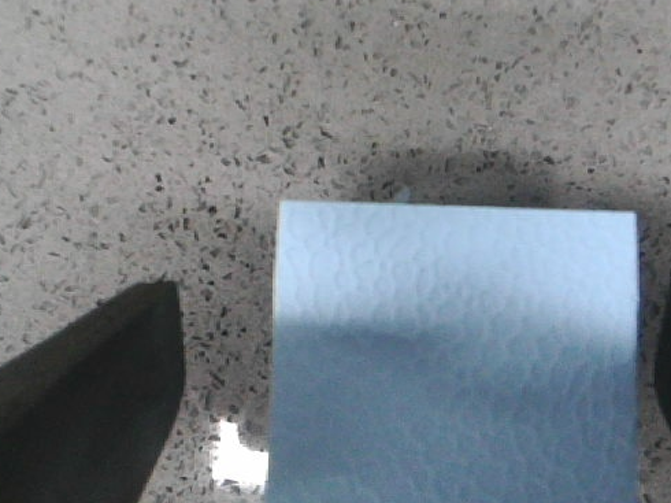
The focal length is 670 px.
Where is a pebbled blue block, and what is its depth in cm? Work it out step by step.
Pixel: (455, 344)
Opposite edges: (274, 363), (634, 373)
Apparent span = sqrt((634 - 274)^2 + (373 - 363)^2) = 360 px
True span ≈ 5.7 cm
Depth = focal length * true span / apparent span = 670 * 5.7 / 360 = 10.6 cm
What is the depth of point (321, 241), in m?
0.111
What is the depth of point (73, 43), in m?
0.183
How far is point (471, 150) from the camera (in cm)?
17.6
